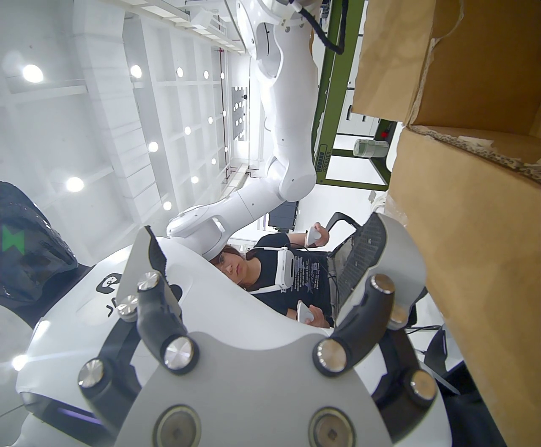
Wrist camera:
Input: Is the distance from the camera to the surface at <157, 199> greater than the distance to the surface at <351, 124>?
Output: Yep.
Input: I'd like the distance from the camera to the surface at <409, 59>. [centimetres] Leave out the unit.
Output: 21.8
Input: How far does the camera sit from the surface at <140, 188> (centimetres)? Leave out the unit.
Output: 464.8
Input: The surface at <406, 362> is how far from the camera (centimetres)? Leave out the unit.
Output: 6.7
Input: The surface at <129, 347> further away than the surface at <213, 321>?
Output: Nope.
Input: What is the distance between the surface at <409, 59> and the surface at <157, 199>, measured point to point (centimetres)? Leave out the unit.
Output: 569.3
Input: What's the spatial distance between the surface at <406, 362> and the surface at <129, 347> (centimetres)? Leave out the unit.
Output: 10.1
